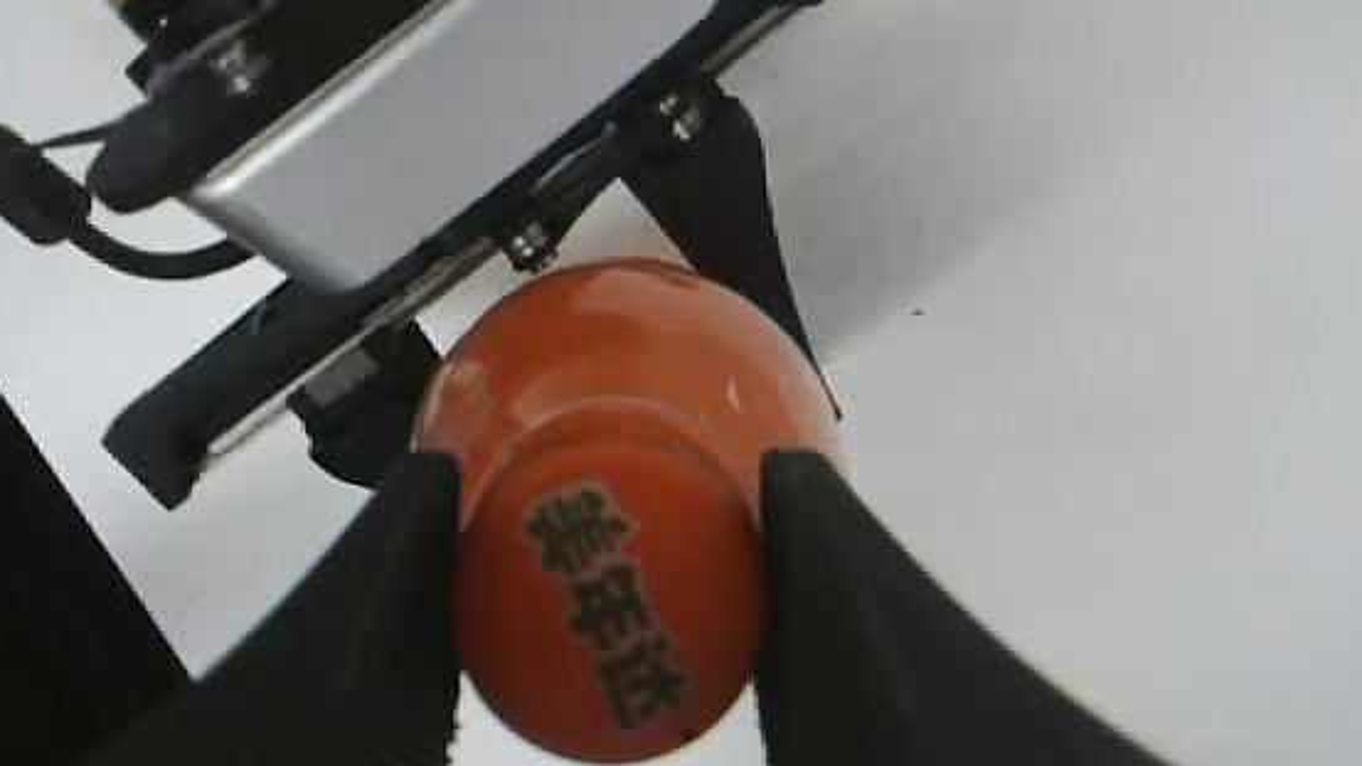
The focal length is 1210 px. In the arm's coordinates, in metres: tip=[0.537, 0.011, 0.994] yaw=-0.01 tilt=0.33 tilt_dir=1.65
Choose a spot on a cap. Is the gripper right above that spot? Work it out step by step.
Cap: at (609, 594)
Going straight down, the gripper lands at: (614, 544)
Error right in the image ≈ 0.000 m
Error up in the image ≈ 0.001 m
Image right, in the arm's axes = (cos(yaw), sin(yaw)) = (cos(-0.01), sin(-0.01)) = (1.000, -0.010)
Image up, in the arm's axes = (-sin(yaw), cos(yaw)) = (0.010, 1.000)
Move = error right * image right + error up * image up = 0.000 * (1.000, -0.010) + 0.001 * (0.010, 1.000) = (0.000, 0.001) m
Target = tip + move = (0.537, 0.011) + (0.000, 0.001) = (0.537, 0.012) m
Length of the move = sqrt(0.000^2 + 0.001^2) = 0.001 m
Lined up (within 0.02 m)? 0.001 < 0.02, so yes
